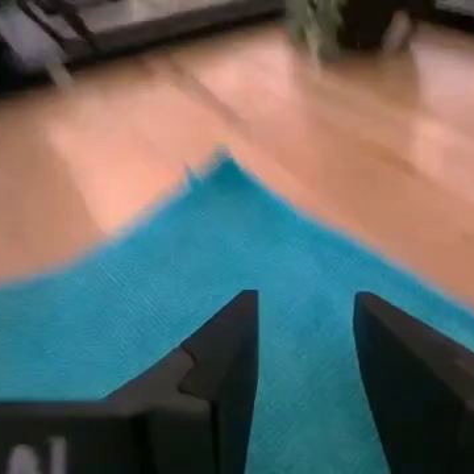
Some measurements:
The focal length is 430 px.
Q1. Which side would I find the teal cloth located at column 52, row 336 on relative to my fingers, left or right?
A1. Left.

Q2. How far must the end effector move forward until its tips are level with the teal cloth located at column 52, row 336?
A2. Around 1.3 inches.

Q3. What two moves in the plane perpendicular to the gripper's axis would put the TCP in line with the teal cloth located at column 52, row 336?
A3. Left 3.6 inches and down 1.2 inches.

